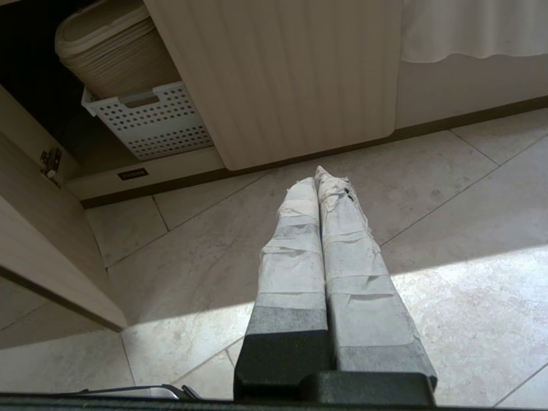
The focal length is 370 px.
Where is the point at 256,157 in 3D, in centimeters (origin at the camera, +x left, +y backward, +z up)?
(4.3, -89.1, 11.7)

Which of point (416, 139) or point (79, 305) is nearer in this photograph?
point (79, 305)

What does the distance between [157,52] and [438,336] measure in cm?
78.8

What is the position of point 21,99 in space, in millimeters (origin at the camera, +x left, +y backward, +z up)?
(651, -963, 275)

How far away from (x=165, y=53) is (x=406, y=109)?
547 mm

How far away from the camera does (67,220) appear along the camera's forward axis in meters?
0.829

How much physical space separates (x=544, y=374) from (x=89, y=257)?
90.9 cm

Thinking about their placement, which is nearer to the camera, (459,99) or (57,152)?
(459,99)

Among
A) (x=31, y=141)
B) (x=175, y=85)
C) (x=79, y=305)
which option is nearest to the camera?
(x=79, y=305)

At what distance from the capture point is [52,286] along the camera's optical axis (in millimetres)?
610

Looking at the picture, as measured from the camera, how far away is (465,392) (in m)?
0.592

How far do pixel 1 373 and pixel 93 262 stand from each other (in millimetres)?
298

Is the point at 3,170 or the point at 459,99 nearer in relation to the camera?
the point at 3,170

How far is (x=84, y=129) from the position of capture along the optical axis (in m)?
1.091

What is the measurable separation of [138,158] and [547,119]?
1.031m

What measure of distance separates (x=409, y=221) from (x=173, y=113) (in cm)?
58.4

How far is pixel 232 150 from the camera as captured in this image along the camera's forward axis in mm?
865

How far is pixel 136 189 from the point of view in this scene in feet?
3.216

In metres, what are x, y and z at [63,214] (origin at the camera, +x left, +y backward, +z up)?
(0.468, -0.832, -0.021)

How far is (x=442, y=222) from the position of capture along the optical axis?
77.1cm

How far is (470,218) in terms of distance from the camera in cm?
76.2

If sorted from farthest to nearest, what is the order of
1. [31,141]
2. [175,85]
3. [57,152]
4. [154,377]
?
[57,152] → [31,141] → [175,85] → [154,377]

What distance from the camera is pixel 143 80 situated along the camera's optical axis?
2.651 feet
